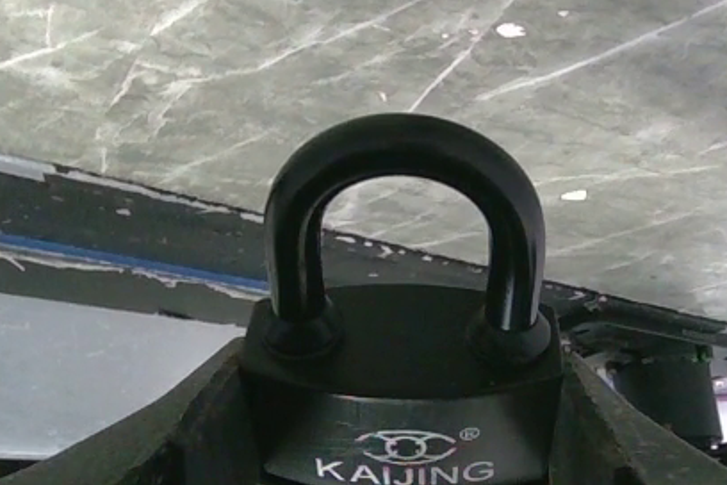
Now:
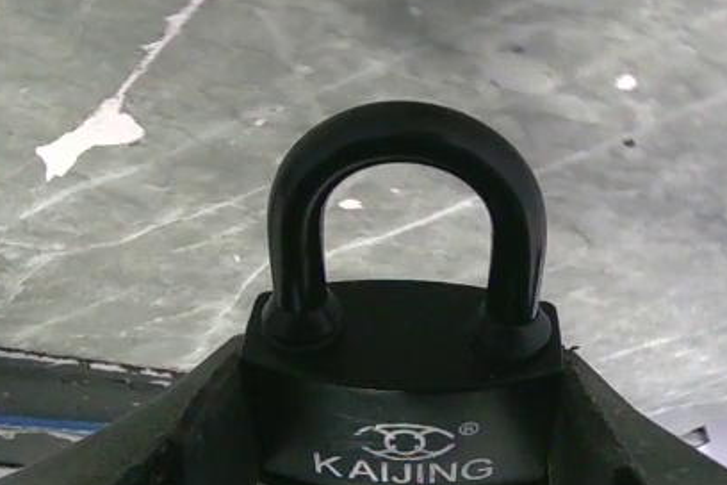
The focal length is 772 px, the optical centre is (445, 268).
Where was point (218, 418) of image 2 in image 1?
on the gripper
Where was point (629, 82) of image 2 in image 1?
out of view
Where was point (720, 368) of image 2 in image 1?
out of view
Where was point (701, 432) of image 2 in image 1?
out of view
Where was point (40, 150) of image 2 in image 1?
out of view
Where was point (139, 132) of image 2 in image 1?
out of view
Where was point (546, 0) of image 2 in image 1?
out of view
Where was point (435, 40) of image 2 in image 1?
out of view
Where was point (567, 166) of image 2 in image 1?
out of view
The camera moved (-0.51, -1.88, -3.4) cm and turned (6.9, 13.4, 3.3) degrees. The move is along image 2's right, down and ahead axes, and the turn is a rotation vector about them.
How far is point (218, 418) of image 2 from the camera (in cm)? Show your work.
Match in image 1: it moves with the camera, so can't triangulate
Depth by eye: about 10.6 cm
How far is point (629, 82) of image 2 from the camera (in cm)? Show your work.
Match in image 1: out of view, so can't triangulate
Depth by eye: about 23.3 cm
